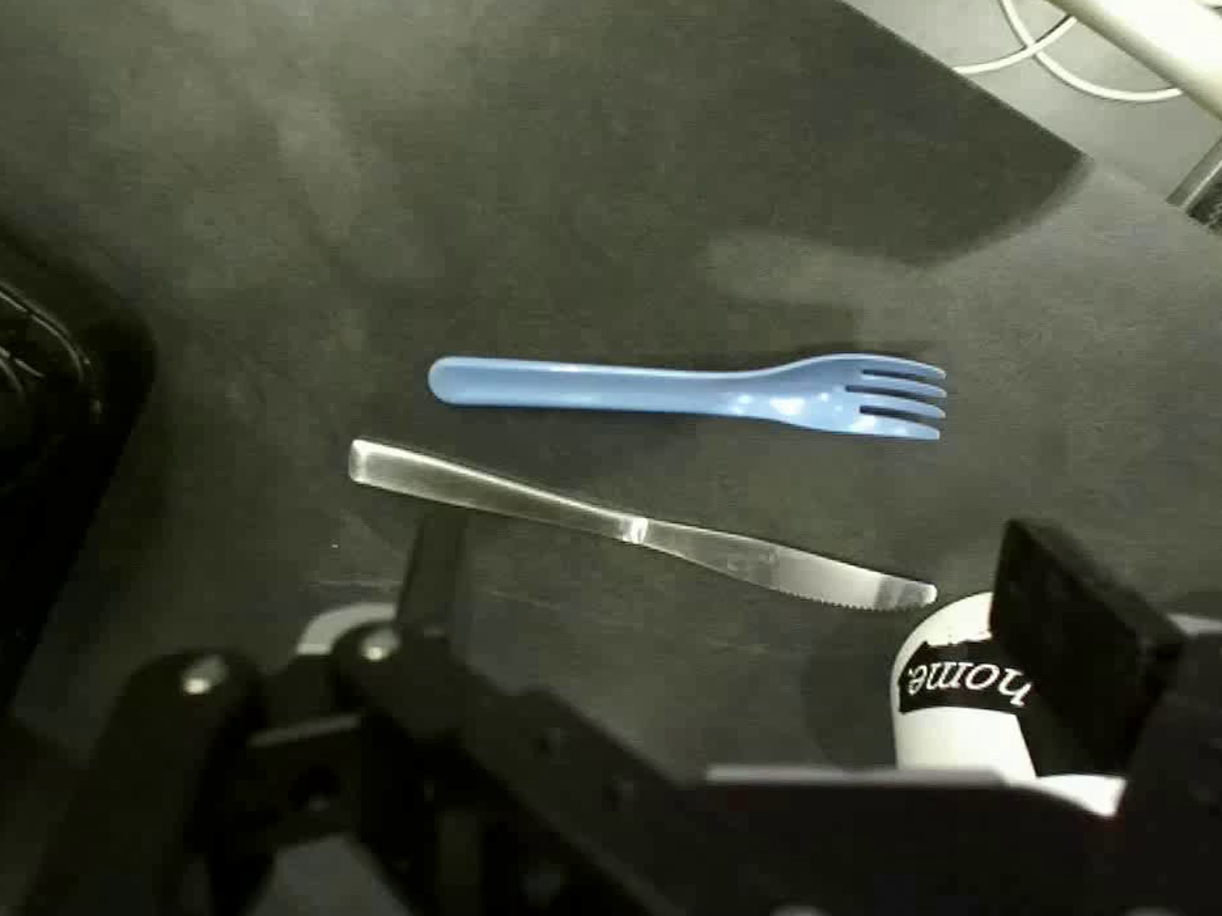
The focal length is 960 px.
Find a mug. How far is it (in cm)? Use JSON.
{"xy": [960, 687], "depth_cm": 29.3}
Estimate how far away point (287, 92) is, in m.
0.32
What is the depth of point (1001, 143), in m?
0.28
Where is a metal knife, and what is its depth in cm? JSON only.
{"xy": [639, 529], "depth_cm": 35.2}
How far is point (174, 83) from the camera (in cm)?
33.2
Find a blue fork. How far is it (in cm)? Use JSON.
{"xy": [684, 390], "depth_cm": 32.2}
